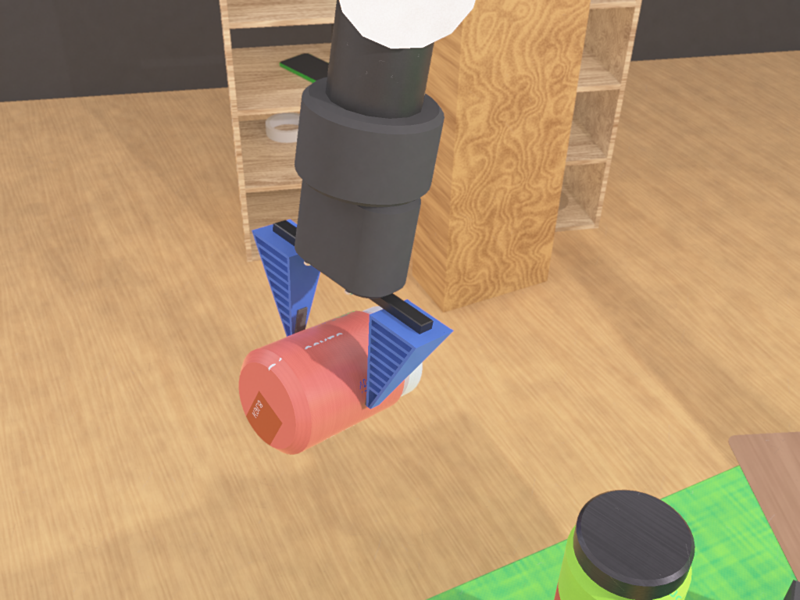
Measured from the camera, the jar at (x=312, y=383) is 49 centimetres away.
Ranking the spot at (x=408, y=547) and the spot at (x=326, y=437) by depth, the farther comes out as the spot at (x=408, y=547).
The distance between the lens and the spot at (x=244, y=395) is 52 centimetres.
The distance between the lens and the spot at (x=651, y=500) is 44 centimetres.
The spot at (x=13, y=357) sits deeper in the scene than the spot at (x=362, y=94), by 120 centimetres.
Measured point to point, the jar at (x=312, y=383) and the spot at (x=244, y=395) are 5 centimetres apart.
